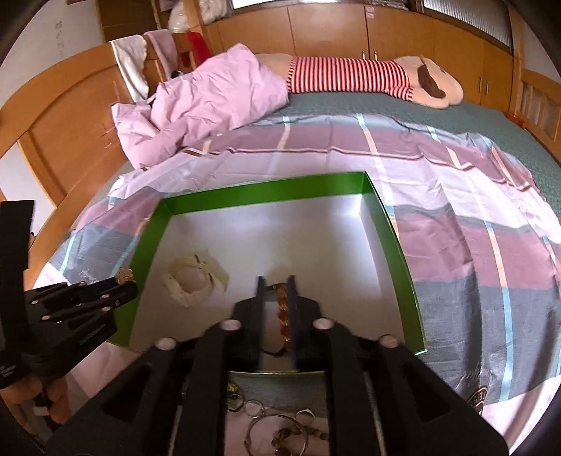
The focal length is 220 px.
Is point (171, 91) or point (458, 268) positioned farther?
point (171, 91)

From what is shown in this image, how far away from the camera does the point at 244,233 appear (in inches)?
11.54

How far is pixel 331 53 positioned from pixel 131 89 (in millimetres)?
904

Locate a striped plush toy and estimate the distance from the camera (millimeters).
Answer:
(368,75), 660 millimeters

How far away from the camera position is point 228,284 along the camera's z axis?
0.25m

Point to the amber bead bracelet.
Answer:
(282, 310)

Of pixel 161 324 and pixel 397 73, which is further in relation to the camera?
pixel 397 73

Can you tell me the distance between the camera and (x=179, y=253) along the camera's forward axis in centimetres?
28.7

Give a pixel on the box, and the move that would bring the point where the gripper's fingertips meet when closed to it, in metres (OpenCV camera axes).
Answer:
(263,191), offset (-0.018, -0.082, 0.130)

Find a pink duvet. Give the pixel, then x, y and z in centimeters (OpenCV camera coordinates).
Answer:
(210, 94), at (-19.2, -38.2, 50.9)

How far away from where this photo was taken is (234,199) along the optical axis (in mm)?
269

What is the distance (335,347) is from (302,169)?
1.148ft

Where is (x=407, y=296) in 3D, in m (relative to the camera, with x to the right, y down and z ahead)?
(0.102, 0.053, 0.140)

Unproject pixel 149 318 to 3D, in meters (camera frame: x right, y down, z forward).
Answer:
(-0.150, 0.105, 0.206)

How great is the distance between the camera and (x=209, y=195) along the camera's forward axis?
0.26m

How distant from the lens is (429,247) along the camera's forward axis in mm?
225

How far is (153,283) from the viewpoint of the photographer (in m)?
0.23

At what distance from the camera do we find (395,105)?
1.957ft

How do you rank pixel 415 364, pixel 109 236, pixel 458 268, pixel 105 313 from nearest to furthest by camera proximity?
pixel 415 364, pixel 105 313, pixel 458 268, pixel 109 236

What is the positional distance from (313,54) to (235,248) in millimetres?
1063

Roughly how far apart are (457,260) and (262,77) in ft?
2.16
